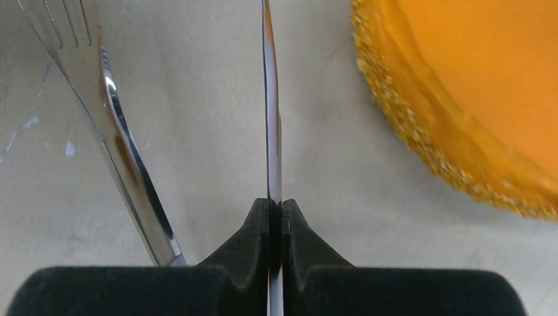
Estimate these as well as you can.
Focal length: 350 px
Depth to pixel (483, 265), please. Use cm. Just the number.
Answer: 21.1
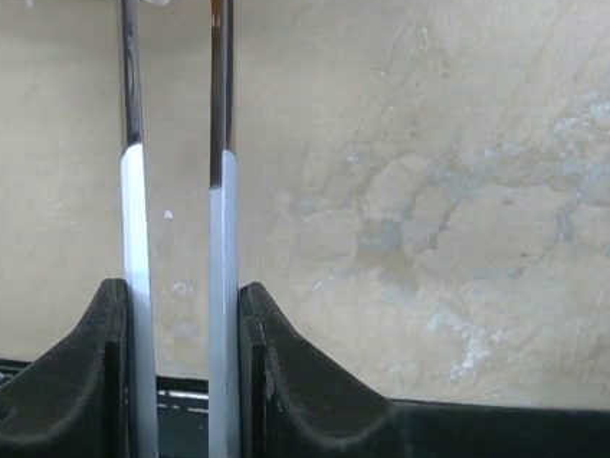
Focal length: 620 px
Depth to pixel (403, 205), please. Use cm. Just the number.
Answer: 35.0
